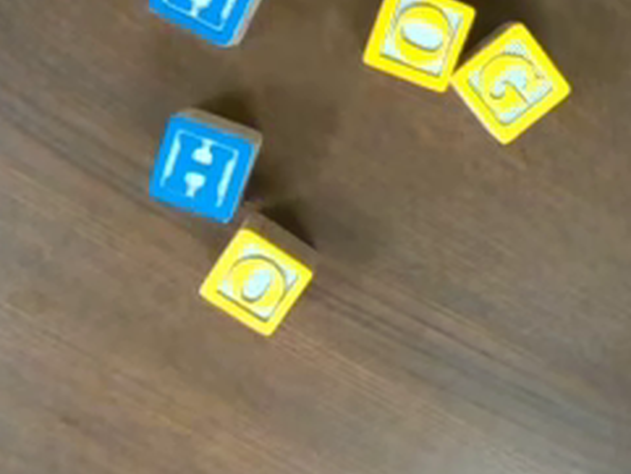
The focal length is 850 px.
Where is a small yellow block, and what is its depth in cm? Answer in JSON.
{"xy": [420, 30], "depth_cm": 28.7}
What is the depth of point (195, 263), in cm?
33.5
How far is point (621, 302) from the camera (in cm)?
34.7
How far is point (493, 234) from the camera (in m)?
0.338
